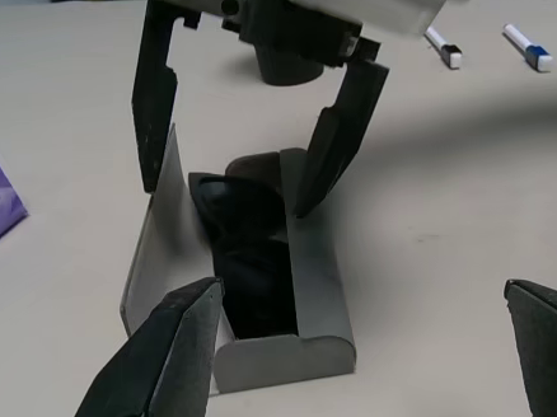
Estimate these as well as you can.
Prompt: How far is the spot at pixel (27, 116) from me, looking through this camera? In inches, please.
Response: 19.9

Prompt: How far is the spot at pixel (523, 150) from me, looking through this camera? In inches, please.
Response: 12.2

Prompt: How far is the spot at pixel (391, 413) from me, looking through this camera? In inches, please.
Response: 7.0

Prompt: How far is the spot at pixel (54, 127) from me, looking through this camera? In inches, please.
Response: 18.5

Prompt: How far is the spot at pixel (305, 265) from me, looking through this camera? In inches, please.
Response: 8.7

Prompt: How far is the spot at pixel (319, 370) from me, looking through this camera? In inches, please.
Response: 7.7

